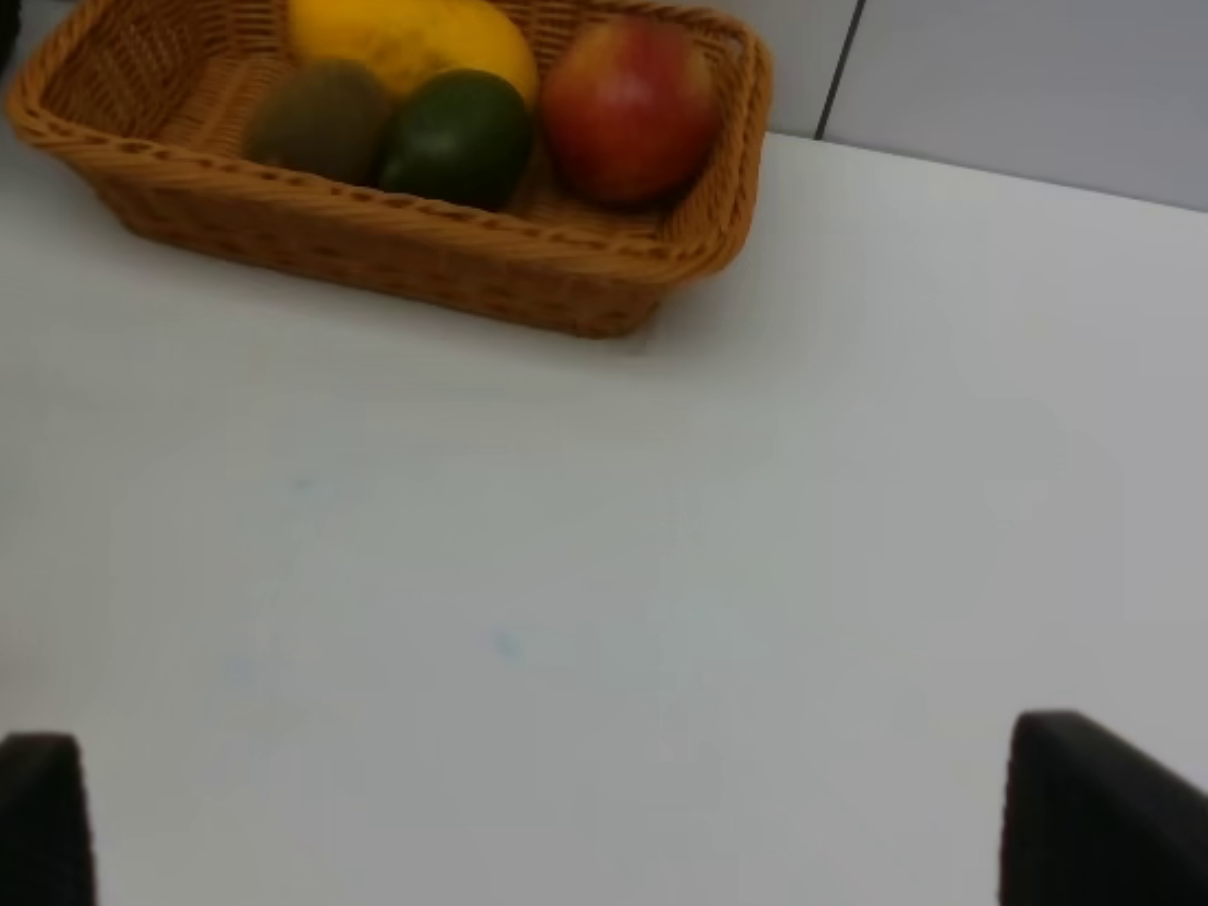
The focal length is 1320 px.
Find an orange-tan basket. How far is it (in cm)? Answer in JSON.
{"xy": [143, 88], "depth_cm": 61.0}
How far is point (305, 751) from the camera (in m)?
0.418
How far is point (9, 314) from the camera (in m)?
0.538
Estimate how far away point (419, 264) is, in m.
0.535
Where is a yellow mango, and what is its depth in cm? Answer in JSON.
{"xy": [406, 27], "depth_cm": 60.5}
